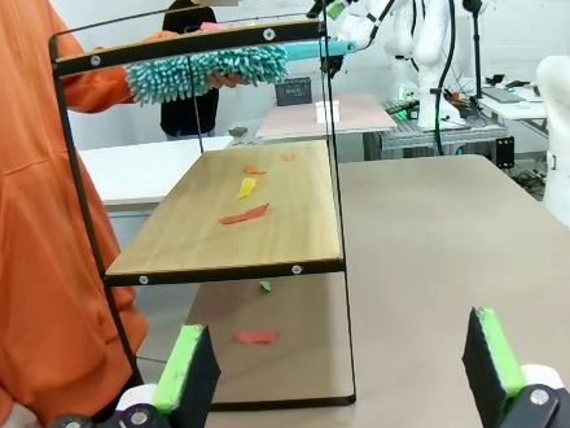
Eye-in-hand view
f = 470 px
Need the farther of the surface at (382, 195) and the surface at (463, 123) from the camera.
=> the surface at (463, 123)
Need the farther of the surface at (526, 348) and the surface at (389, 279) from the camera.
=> the surface at (389, 279)
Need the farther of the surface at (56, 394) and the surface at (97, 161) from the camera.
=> the surface at (97, 161)
